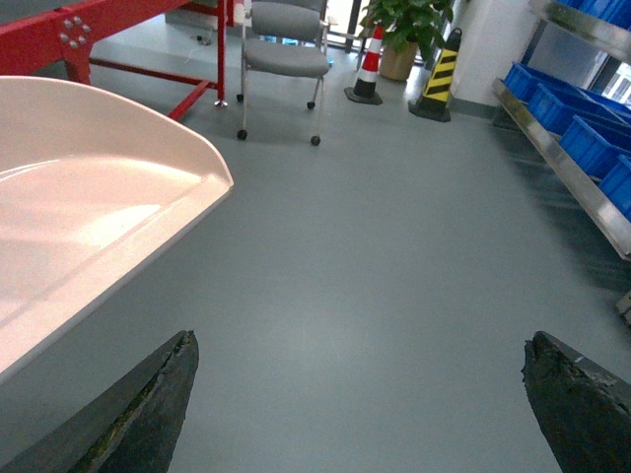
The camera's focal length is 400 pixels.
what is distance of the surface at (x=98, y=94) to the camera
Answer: ~281 millimetres
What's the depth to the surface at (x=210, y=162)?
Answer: ~295 millimetres
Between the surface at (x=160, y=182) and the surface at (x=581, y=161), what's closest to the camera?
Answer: the surface at (x=160, y=182)
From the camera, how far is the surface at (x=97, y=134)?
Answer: ~290 millimetres
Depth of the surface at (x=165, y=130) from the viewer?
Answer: ~291 millimetres
